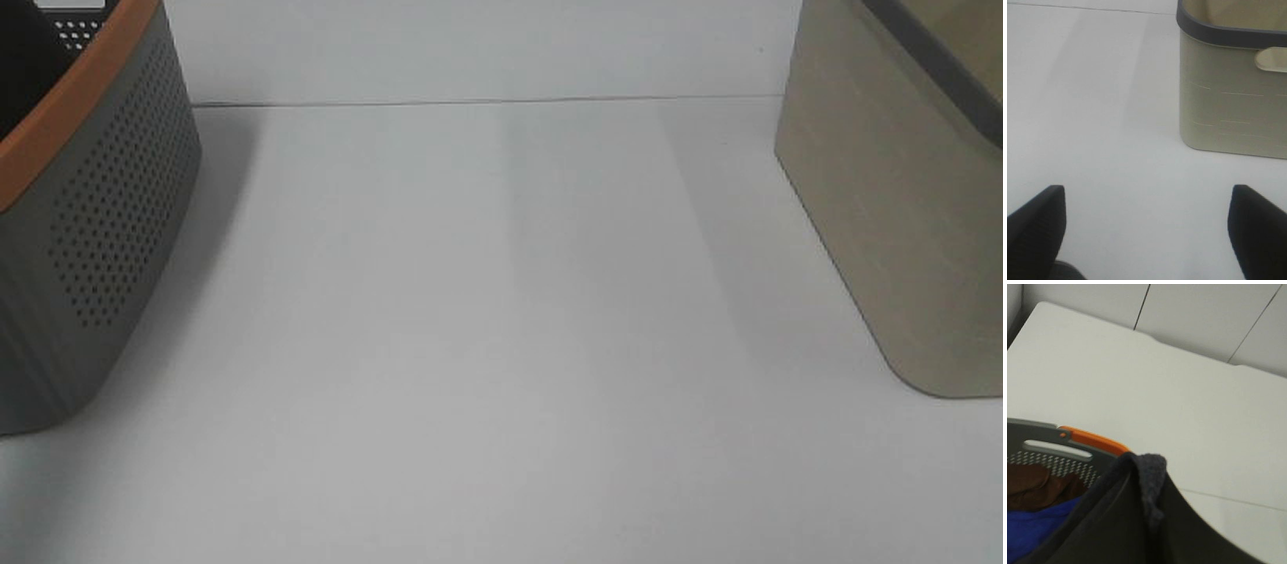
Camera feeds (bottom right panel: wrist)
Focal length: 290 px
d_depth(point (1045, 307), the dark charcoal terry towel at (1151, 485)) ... 870 millimeters.
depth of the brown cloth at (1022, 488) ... 495 millimeters.
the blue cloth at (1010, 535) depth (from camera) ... 450 millimeters.
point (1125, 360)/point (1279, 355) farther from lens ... Point (1279, 355).
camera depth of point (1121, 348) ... 967 millimeters.
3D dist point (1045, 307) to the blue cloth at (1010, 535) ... 781 millimeters.
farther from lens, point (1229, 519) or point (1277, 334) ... Point (1277, 334).
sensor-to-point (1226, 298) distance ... 968 millimeters.
